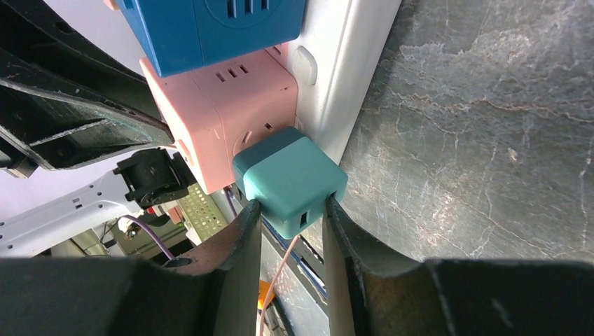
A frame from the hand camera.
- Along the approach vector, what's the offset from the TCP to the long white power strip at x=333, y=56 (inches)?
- It's 1.2 in.
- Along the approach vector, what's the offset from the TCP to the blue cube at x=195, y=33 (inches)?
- It's 0.5 in.
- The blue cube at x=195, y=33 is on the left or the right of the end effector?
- For the blue cube at x=195, y=33, it's left.
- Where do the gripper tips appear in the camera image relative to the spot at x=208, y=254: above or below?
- In the camera image, the gripper tips are above the spot at x=208, y=254.
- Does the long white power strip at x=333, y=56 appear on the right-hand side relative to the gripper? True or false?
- true
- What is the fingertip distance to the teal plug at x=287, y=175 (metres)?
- Looks like 0.017 m.
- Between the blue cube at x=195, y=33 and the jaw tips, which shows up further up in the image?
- In the image, the blue cube at x=195, y=33 appears further up.
